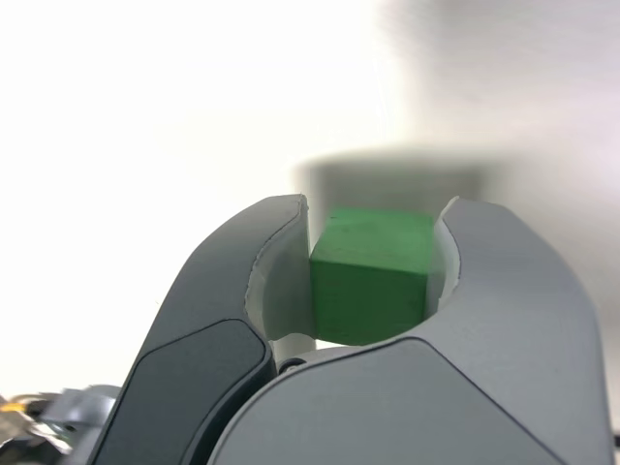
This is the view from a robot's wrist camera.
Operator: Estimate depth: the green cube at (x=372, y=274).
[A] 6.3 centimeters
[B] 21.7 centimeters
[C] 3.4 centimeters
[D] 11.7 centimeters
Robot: [D] 11.7 centimeters
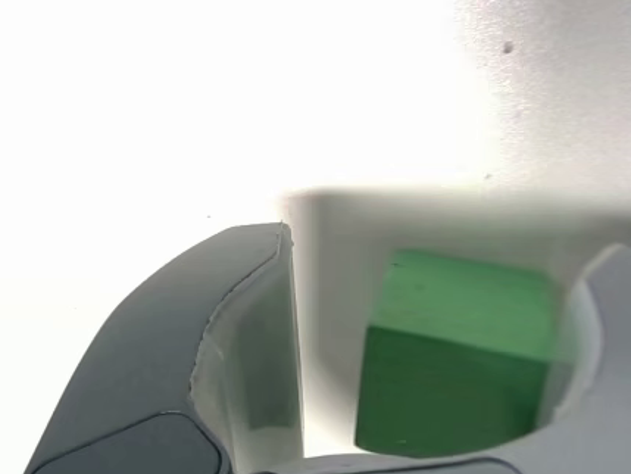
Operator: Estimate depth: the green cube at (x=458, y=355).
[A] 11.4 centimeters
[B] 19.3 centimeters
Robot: [A] 11.4 centimeters
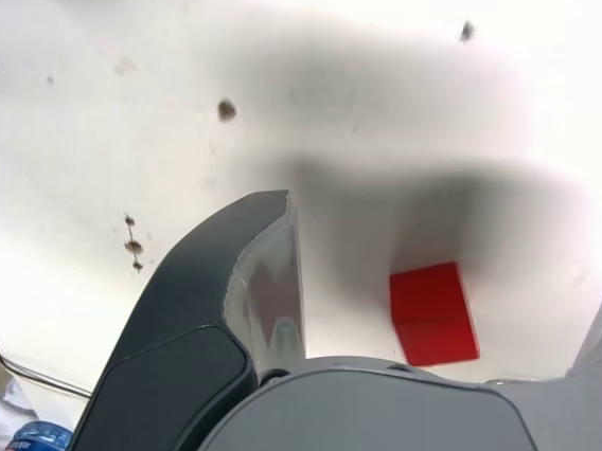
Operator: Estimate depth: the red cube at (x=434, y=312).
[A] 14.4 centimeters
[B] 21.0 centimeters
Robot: [B] 21.0 centimeters
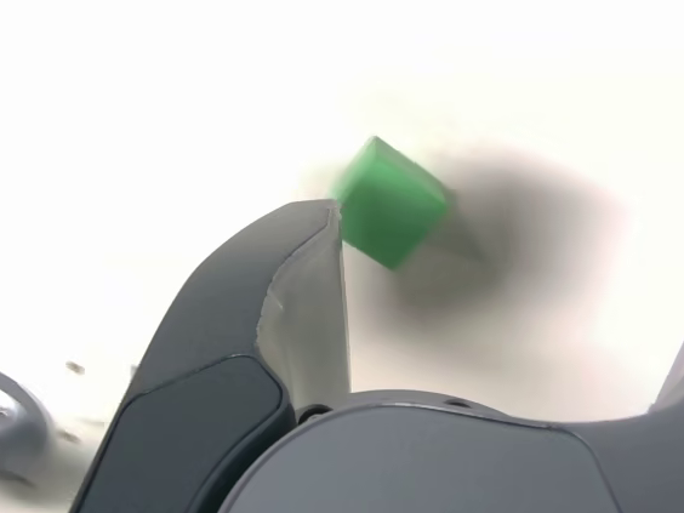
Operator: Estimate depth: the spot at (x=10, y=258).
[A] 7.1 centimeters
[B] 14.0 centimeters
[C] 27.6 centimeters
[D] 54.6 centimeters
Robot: [C] 27.6 centimeters
